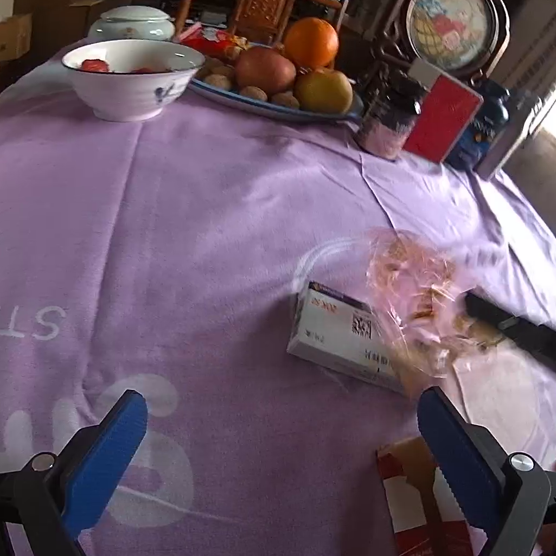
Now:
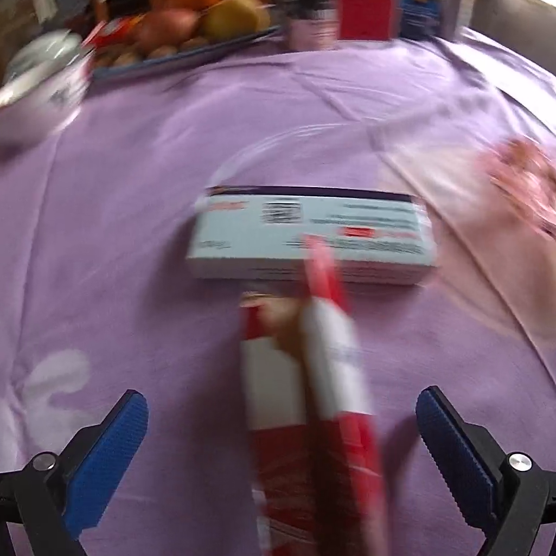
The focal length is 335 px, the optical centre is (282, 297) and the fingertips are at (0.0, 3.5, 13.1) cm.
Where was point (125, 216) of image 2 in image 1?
[218, 263]
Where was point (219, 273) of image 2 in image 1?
[308, 356]
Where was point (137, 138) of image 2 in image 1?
[228, 181]
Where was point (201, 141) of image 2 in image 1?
[286, 216]
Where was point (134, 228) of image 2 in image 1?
[229, 281]
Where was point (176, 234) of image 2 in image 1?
[269, 307]
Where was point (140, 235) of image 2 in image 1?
[233, 290]
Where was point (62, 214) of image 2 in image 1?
[148, 226]
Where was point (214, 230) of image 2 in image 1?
[313, 322]
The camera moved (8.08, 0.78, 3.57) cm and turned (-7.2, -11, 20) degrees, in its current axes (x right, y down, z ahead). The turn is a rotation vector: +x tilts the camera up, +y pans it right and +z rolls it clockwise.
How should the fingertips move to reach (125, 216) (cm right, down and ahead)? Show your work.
Match in image 1: (218, 263)
Lens distortion: too large to triangulate
Depth ~ 17.4 cm
Right of the camera ~ -9.0 cm
Down from the camera ~ -4.7 cm
Offset = (right, down, depth) - fingertips = (-9.0, -4.7, 17.4) - (0.0, 3.5, 13.1) = (-9.0, -8.2, 4.3) cm
Is that point where the fingertips would close? no
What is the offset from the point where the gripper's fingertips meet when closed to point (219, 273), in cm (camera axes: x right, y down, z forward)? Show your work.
Match in image 1: (308, 356)
Lens distortion: small
Corrected for the turn = (308, 356) rotated by (7.2, 11, -20) degrees = (385, 291)
Disparity in x = 385 - 219 = 166 px
Pixels from centre = 385 - 282 = 103 px
Depth = (focal length * move right - pixels from centre * move ahead) / disparity = (335 * 8.08 - 103 * 3.57) / 166 = (2706.8 - 367.71) / 166 = 2339.09 / 166 = 14.1 cm
Right of the camera = (x - centre x) * depth / focal length = (219 - 282) * 14.1 / 335 = -2.7 cm
Down from the camera = (y - centre y) * depth / focal length = (273 - 297) * 14.1 / 335 = -1.0 cm
Offset = (right, down, depth) - fingertips = (-2.7, -1.0, 14.1) - (0.0, 3.5, 13.1) = (-2.7, -4.5, 1.0) cm
Is that point where the fingertips would close? no
